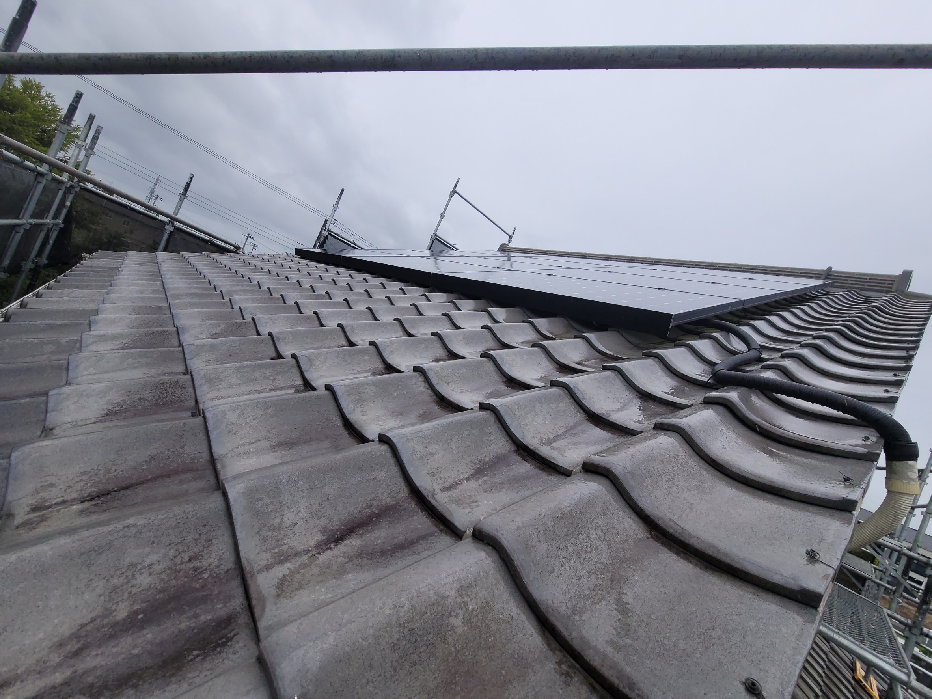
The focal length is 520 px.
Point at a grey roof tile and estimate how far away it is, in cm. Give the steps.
Pixel: (727, 517)
Opposite edges: (598, 454), (835, 571)
Apparent size = sqrt((835 - 598)^2 + (571 - 454)^2) = 264 px
Real size ≈ 28.0 cm
Distance from the camera = focal length * real size / apparent size = 520 * 28.0 / 264 = 55.2 cm
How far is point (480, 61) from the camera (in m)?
0.649
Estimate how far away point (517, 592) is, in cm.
46.4
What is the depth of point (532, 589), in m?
0.462
